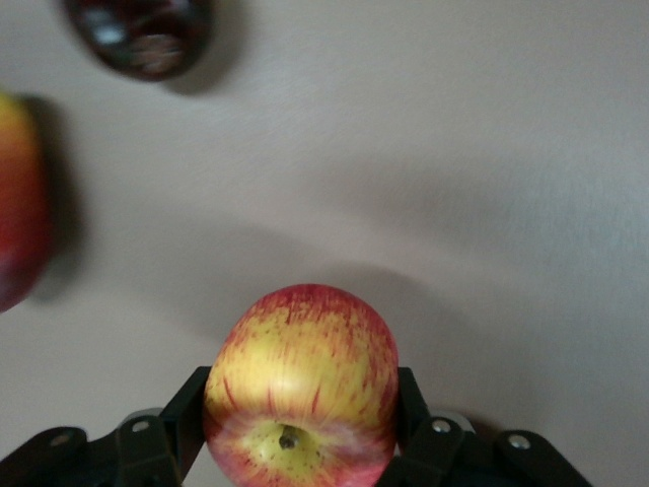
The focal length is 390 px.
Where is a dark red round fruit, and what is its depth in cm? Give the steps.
Pixel: (142, 35)
Edge pixels: (82, 41), (209, 41)
Apparent size = 209 - 82 = 127 px
Physical size: about 5.0 cm
Depth = focal length * physical size / apparent size = 390 * 5.0 / 127 = 15.4 cm
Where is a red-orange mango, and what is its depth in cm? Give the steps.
Pixel: (15, 202)
Edge pixels: (26, 110), (26, 293)
Apparent size = 293 - 110 = 183 px
Physical size: about 9.5 cm
Depth = focal length * physical size / apparent size = 390 * 9.5 / 183 = 20.2 cm
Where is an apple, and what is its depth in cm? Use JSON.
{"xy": [300, 376], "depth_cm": 11.9}
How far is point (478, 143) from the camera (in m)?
0.196
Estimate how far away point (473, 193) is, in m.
0.202
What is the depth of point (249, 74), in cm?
20.0
